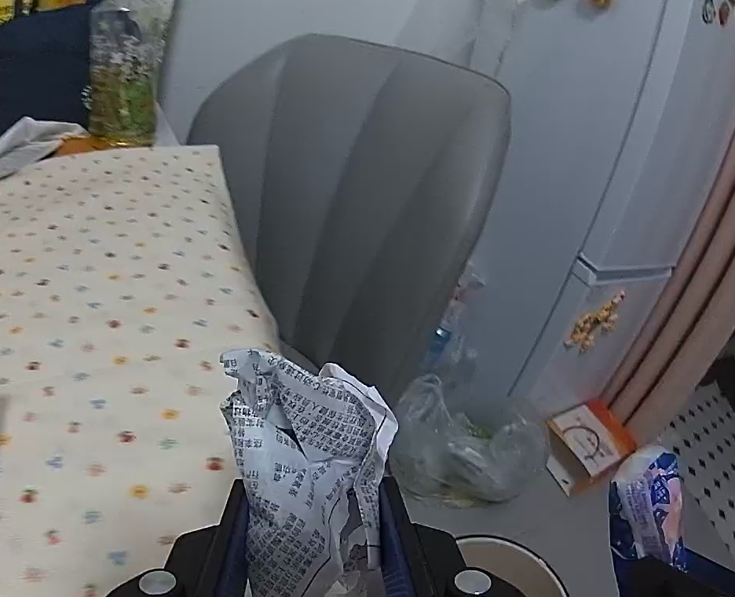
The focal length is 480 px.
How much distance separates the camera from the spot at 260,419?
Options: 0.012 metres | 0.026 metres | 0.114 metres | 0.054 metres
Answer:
0.114 metres
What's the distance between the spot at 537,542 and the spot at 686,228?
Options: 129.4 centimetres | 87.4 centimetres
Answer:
87.4 centimetres
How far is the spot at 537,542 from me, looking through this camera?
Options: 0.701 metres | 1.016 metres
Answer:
1.016 metres
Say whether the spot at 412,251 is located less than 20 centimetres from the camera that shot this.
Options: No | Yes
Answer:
No
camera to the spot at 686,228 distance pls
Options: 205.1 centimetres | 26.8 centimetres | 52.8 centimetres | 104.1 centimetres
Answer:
104.1 centimetres
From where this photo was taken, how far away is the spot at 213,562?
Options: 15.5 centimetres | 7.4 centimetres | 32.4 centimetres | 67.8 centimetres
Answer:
7.4 centimetres
